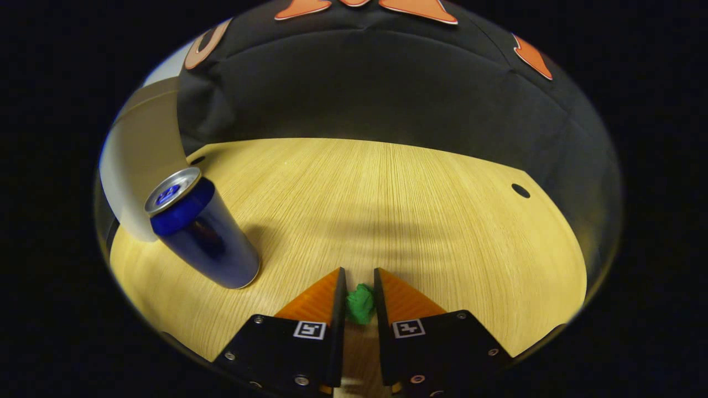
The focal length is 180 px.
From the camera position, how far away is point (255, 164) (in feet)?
1.033

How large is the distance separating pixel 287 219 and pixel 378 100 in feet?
1.029

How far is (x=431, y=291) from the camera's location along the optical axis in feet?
0.444

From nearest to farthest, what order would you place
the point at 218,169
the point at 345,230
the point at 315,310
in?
the point at 315,310
the point at 345,230
the point at 218,169

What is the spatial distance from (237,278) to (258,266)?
0.031 meters

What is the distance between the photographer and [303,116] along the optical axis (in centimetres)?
36.2

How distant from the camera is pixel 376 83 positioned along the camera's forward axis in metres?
0.274

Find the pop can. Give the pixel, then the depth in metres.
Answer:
(205, 232), 0.084 metres

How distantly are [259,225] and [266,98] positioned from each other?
0.355 meters

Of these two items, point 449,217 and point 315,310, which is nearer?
point 315,310

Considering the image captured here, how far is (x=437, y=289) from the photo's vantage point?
5.37 inches

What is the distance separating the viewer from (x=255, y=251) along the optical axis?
6.02 inches

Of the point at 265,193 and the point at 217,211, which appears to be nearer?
the point at 217,211

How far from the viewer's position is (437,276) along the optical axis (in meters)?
0.148

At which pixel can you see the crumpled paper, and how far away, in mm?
(360, 303), 113 mm

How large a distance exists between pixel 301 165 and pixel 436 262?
0.907ft

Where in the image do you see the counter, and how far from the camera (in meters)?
[420, 210], 0.220 meters

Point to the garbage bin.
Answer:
[138,166]

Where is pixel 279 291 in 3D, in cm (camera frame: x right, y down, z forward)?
(-6.9, 9.1, 13.5)

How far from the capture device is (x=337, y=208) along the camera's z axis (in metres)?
0.220

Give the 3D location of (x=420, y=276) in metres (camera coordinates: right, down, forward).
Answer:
(0.064, 0.079, 0.149)
